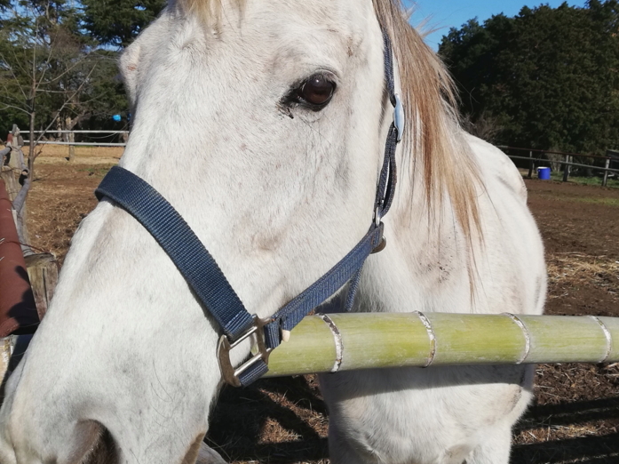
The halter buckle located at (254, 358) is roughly 1.9 inches across.
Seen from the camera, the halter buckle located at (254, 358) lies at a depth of 21.6 inches.
